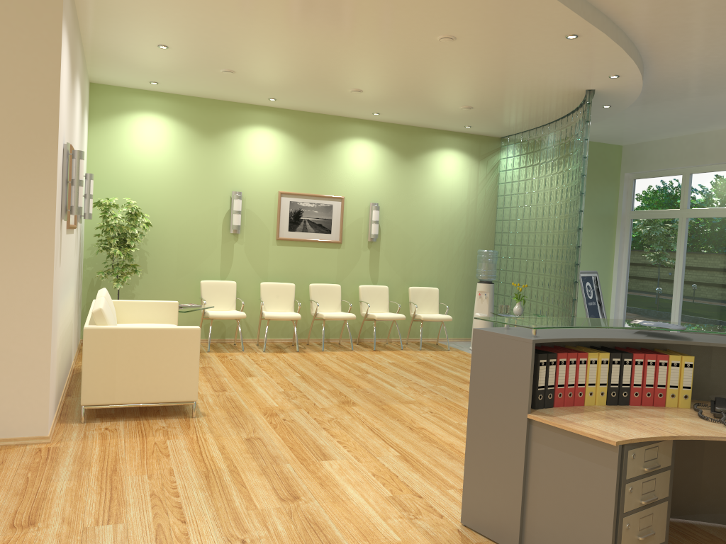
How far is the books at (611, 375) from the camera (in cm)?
344.7
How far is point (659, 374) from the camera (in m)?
3.460
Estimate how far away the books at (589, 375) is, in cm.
341.2
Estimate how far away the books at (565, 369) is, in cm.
337.2
